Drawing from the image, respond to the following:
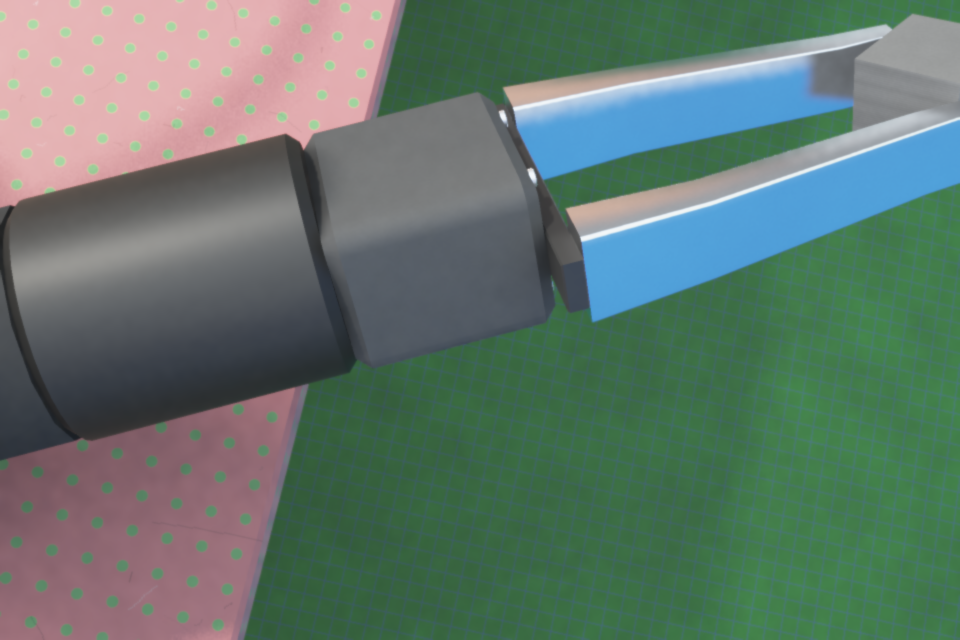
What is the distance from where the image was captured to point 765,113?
357 millimetres

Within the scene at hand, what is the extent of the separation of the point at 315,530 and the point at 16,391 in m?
0.73

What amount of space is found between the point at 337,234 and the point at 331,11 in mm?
181

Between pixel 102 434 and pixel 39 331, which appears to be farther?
pixel 102 434

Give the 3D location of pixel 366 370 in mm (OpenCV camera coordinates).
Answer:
(-99, 44, 1037)

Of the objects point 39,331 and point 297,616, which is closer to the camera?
point 39,331

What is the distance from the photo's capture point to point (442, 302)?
30.6cm

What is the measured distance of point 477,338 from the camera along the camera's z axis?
0.32 metres

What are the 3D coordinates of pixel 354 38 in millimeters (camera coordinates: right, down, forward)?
(-47, -105, 443)

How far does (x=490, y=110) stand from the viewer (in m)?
0.33

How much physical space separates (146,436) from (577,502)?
2.188 ft

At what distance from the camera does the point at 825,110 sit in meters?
0.36

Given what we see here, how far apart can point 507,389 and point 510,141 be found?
738mm

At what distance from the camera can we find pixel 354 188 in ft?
1.00

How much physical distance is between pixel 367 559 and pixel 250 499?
0.62 m

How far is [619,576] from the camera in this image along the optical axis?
102.3 cm

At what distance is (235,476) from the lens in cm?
40.7

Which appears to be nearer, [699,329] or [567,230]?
[567,230]

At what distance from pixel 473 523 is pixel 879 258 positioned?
451 mm

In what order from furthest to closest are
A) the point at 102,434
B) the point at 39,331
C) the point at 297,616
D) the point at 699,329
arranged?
the point at 699,329 → the point at 297,616 → the point at 102,434 → the point at 39,331

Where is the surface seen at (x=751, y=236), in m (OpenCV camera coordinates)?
(0.069, -0.021, 0.303)

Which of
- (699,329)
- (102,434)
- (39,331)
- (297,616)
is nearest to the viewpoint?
(39,331)

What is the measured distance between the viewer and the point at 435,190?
29.7 cm
